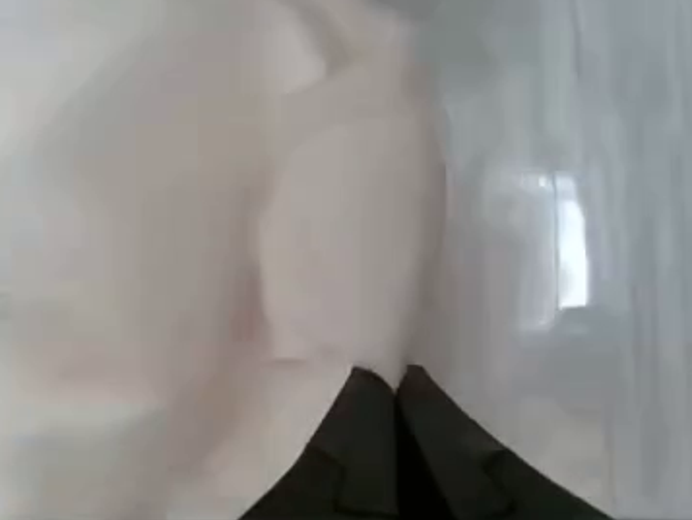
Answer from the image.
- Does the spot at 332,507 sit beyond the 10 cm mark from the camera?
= no
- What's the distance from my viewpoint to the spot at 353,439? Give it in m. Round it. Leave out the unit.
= 0.08
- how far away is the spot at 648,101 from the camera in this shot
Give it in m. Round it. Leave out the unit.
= 0.16
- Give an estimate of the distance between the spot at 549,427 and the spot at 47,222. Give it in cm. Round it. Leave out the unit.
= 15
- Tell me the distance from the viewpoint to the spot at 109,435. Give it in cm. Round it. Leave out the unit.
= 17
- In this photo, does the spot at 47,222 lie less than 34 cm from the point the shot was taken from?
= yes
